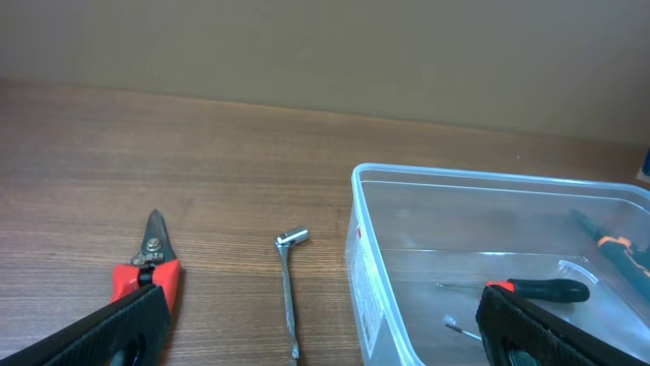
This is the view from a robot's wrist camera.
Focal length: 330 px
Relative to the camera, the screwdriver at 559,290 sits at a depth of 12 inches.
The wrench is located 9 inches from the end effector's fingertips.
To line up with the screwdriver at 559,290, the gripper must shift right.
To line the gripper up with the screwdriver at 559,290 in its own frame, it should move 9 inches to the right and 6 inches down.
